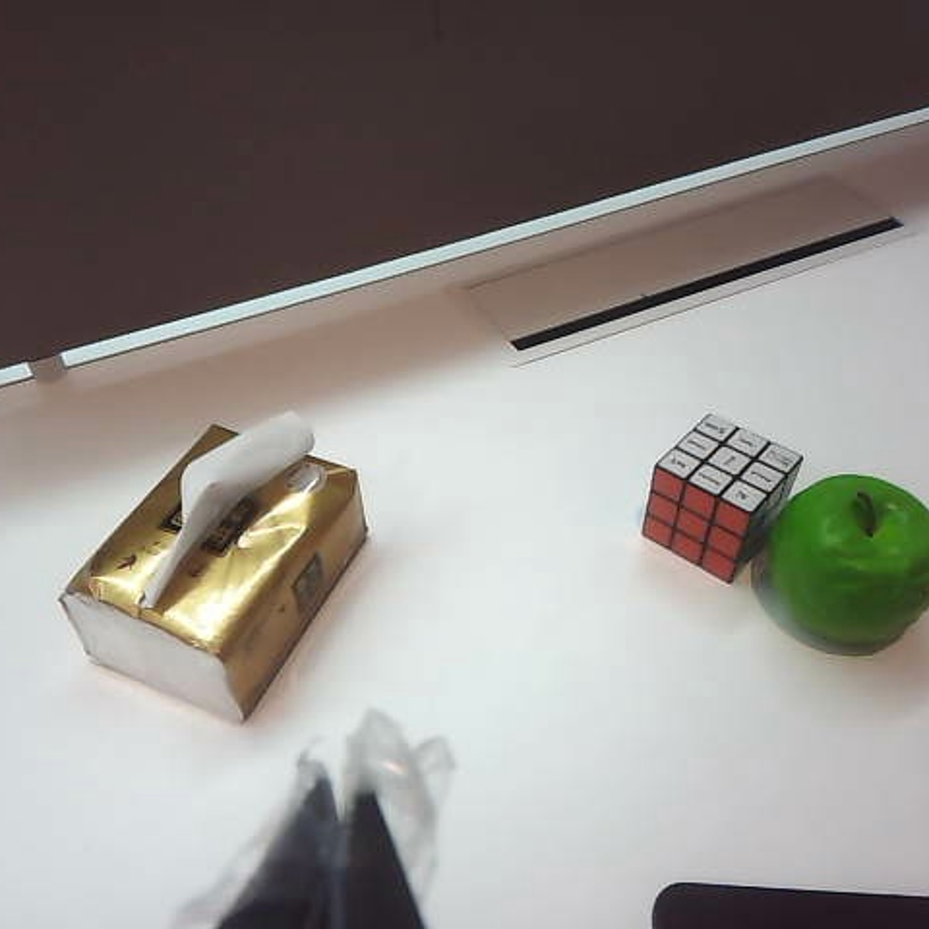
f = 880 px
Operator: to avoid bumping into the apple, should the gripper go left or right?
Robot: left
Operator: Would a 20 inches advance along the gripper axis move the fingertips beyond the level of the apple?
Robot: Yes
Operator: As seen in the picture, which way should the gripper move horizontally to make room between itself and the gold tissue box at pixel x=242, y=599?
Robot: right
